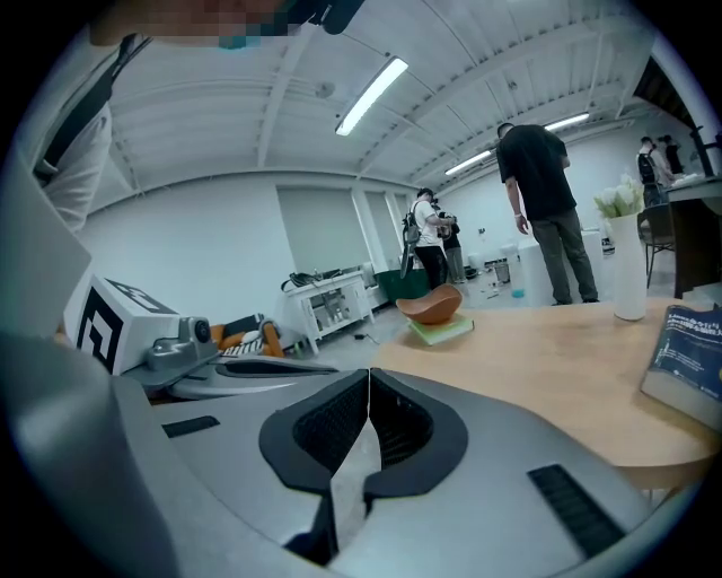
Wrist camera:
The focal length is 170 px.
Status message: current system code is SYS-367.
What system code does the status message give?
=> The status message gives the system code SYS-367.
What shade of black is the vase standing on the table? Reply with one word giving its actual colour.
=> White
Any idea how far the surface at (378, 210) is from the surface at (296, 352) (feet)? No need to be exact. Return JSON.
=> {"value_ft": 11}
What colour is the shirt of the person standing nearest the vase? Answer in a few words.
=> Black
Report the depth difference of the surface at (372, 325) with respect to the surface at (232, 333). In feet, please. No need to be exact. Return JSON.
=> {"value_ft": 2}
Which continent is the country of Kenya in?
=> Kenya is in Africa.
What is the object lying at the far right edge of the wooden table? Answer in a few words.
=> A book with a dark blue cover
